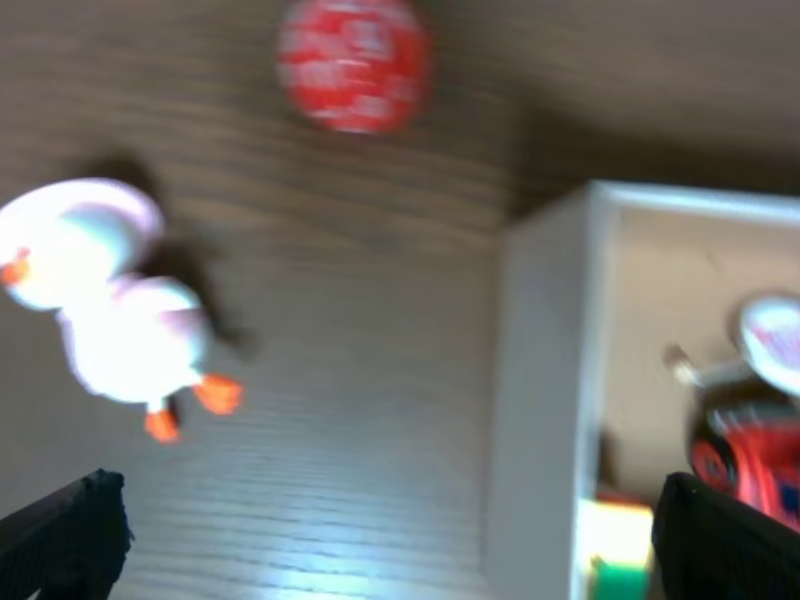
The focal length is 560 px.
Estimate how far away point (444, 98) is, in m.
0.294
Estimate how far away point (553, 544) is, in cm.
20.6
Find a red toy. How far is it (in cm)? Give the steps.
Pixel: (353, 45)
Edge pixels: (280, 66), (427, 66)
Apparent size = 427 - 280 = 147 px
Physical size: about 6.5 cm
Distance from the camera = focal length * physical size / apparent size = 560 * 6.5 / 147 = 24.8 cm
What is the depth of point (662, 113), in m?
0.308
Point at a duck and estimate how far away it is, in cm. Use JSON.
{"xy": [69, 237], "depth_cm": 22.2}
